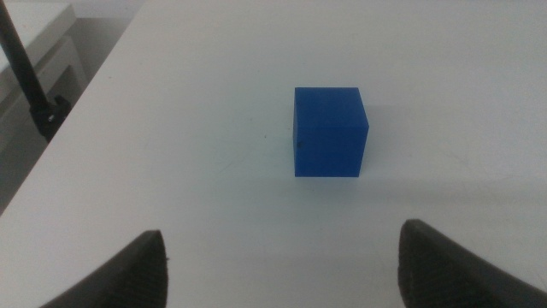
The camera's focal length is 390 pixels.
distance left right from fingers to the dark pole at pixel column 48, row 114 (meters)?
left by 0.264
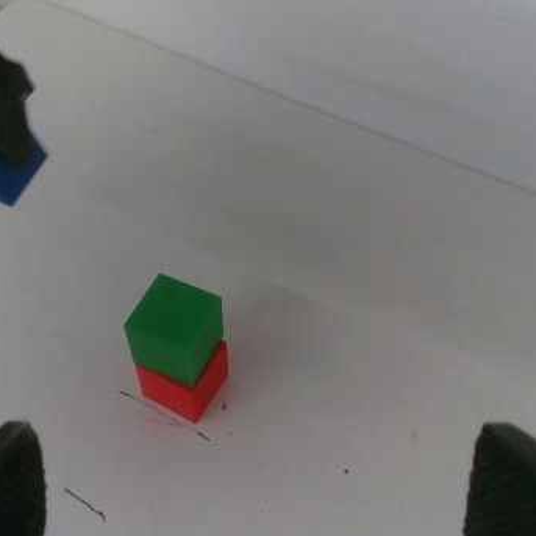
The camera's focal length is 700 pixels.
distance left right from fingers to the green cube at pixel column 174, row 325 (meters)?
left by 0.037
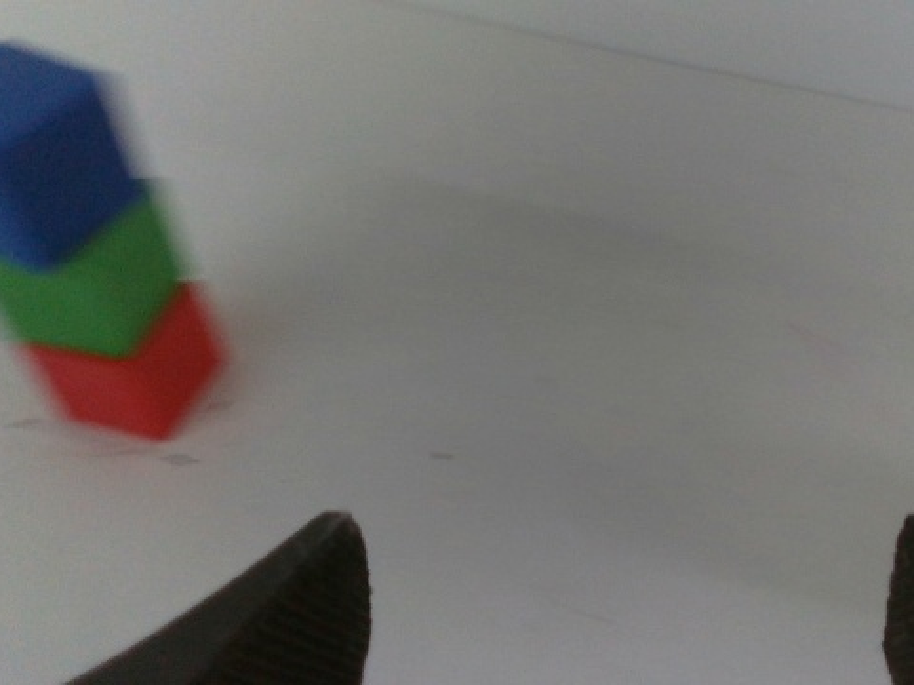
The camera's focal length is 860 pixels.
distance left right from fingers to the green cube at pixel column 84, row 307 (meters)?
left by 0.194
